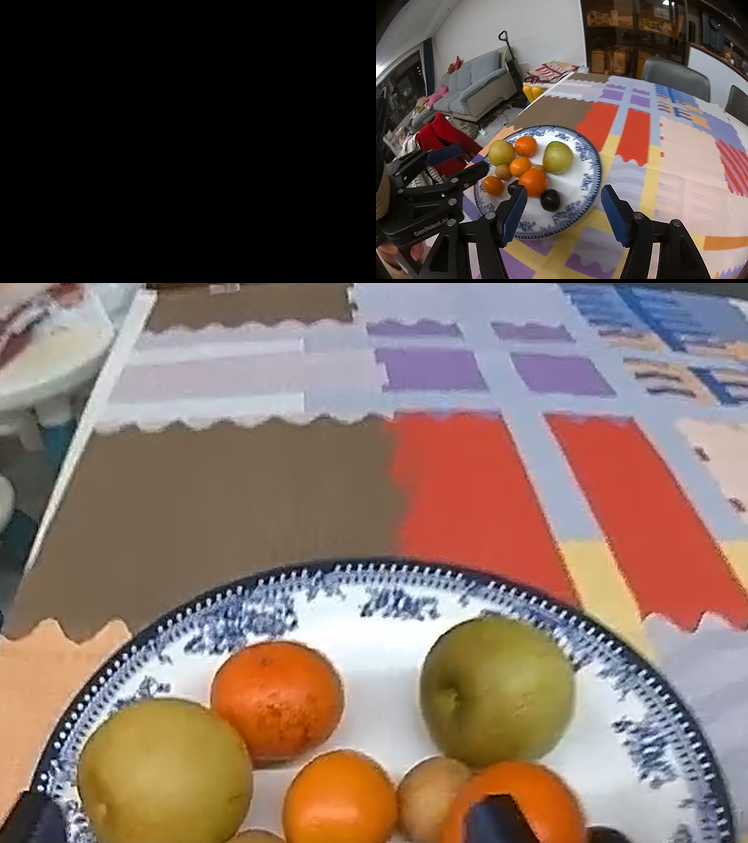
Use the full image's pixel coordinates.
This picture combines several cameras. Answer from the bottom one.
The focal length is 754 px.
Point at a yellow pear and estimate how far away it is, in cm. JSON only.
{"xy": [165, 787], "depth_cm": 18.6}
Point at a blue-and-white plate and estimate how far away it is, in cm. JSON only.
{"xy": [667, 750], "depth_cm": 21.6}
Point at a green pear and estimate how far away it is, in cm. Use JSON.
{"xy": [497, 692], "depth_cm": 20.1}
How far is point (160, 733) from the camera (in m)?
0.192
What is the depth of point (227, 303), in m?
0.560
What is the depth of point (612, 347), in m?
0.477
